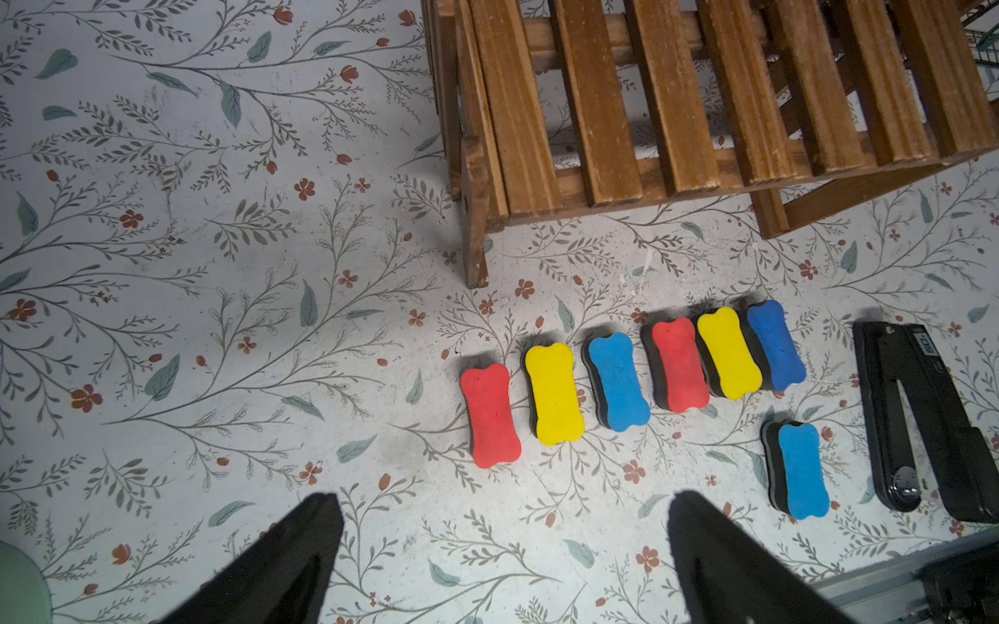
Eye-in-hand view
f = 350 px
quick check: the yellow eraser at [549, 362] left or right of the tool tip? right
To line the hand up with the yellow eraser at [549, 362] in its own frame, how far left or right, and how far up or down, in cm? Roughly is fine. 4 right, then 7 down
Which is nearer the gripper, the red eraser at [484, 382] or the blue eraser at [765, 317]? red eraser
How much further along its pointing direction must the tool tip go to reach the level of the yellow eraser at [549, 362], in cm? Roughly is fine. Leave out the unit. 16
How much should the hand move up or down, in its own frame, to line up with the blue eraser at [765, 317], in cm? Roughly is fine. 5 down
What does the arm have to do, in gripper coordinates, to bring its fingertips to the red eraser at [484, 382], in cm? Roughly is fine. 1 left, then 8 down, then 15 forward
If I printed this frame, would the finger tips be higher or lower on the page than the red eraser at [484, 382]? lower
